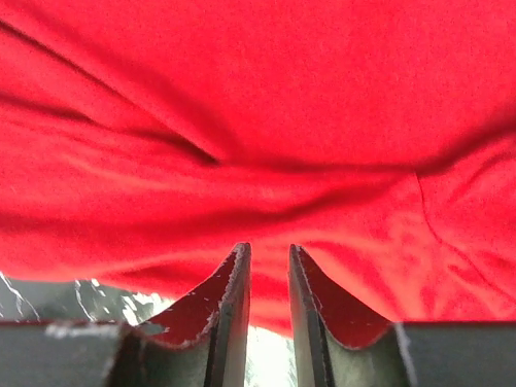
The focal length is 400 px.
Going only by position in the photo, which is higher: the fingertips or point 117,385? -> The fingertips
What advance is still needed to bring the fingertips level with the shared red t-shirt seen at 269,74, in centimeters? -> 7.7
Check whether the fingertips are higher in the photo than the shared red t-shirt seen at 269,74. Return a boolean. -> False
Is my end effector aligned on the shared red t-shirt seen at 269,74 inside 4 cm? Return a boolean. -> True
